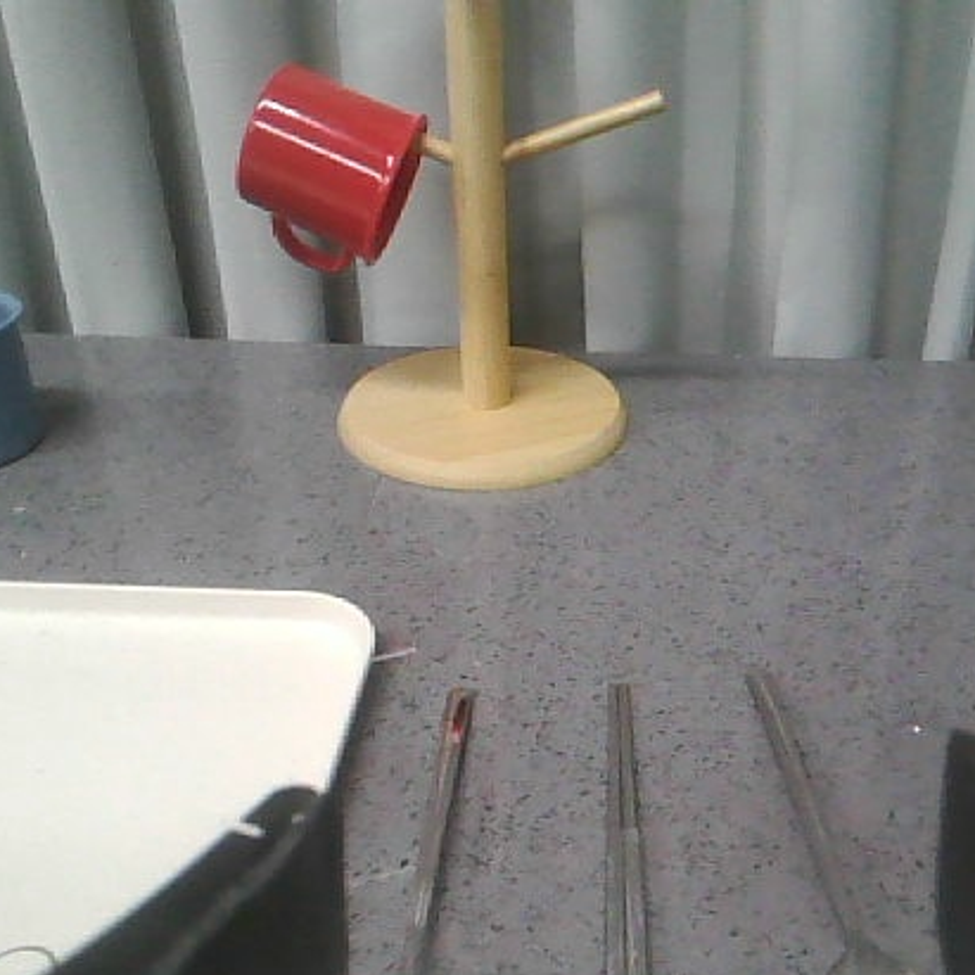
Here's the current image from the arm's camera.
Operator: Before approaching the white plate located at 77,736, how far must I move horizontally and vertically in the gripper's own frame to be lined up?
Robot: The alignment correction needed for the white plate located at 77,736 in the gripper's own frame is 193 mm to the left and 133 mm down.
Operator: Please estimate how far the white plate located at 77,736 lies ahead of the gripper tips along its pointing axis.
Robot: Roughly 255 mm.
